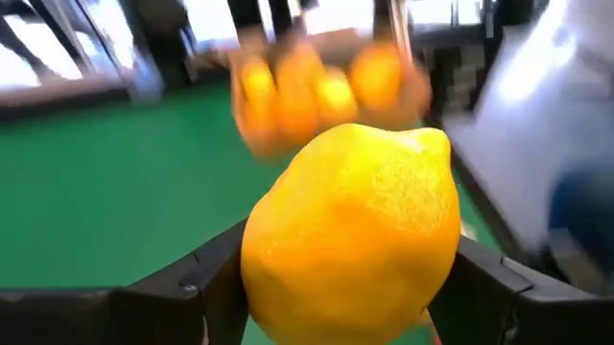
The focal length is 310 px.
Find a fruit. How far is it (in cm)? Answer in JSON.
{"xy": [352, 228], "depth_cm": 6.4}
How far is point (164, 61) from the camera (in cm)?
49.8
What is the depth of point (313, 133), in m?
0.405
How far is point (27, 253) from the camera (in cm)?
36.4
